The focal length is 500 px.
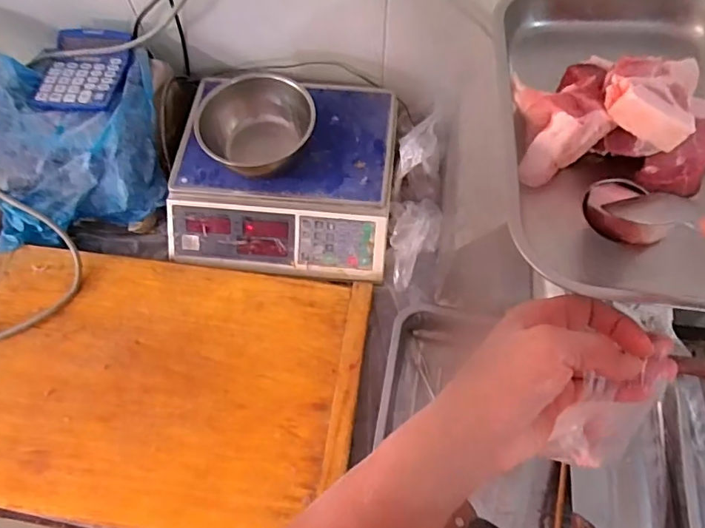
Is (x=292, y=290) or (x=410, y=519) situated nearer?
(x=410, y=519)

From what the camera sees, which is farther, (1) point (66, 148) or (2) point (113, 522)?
(1) point (66, 148)

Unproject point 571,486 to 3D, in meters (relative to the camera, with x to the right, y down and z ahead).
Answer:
(0.270, 0.275, 0.619)

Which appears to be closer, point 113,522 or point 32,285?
point 113,522

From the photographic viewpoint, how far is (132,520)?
594mm

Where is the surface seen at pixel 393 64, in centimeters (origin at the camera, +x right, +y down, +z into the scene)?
(6.6, -32.3, 80.9)

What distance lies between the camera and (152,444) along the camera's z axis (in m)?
0.648

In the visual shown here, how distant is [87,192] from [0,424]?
1.143 feet

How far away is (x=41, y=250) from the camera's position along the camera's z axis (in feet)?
2.538

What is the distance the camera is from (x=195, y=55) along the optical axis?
0.851 m

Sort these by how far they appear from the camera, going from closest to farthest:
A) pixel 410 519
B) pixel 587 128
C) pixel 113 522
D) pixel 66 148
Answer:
pixel 410 519 < pixel 587 128 < pixel 113 522 < pixel 66 148

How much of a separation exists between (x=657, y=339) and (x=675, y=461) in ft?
1.316

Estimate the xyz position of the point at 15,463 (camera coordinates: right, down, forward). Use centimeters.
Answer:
(-42.9, 25.4, 63.0)

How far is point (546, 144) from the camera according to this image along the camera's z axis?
37.9 centimetres

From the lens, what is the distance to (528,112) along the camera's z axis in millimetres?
390

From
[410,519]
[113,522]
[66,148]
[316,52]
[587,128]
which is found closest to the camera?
[410,519]

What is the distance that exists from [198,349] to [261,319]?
0.095 metres

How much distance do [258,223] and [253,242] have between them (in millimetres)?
31

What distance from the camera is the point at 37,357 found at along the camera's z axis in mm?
699

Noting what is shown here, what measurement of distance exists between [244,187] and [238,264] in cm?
11.7

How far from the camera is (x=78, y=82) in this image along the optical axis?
0.754 m

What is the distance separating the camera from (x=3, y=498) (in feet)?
2.029

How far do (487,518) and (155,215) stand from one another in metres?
0.642
